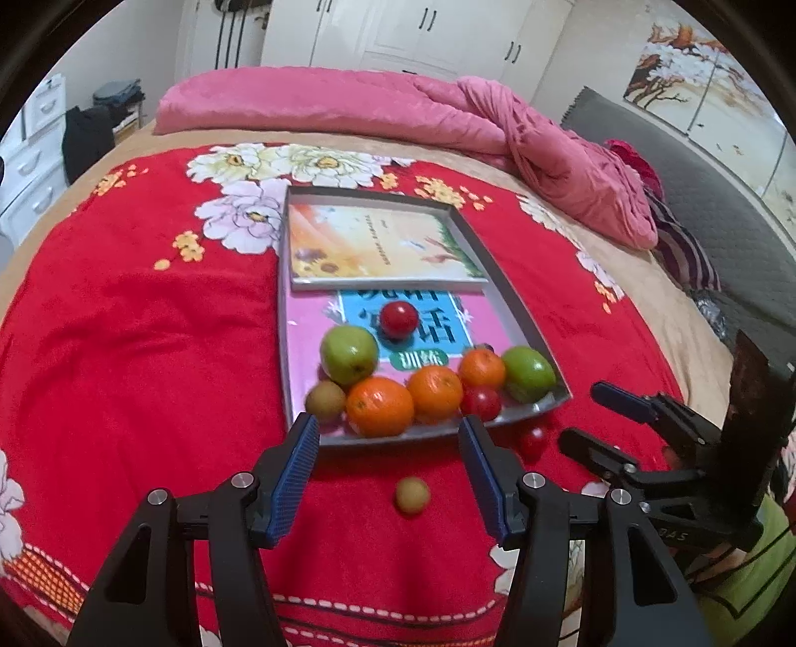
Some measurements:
Prompt: Physically speaking, which is wider, the largest or the small brownish fruit seen at [412, 494]?
A. the small brownish fruit
B. the largest
Response: B

Prompt: Which vertical direction in the frame gets the green apple over to the small brownish fruit seen at [412, 494]?
A. down
B. up
Response: A

Prompt: What is the camera-frame offset (left/right, up/down, forward/back) of the small brownish fruit seen at [412, 494] relative to the brown kiwi-like fruit seen at [325, 401]?
A. left: 53 mm / up: 58 mm / back: 7 mm
B. right: 53 mm / up: 58 mm / back: 7 mm
C. left: 53 mm / down: 58 mm / back: 7 mm
D. right: 53 mm / down: 58 mm / back: 7 mm
Response: D

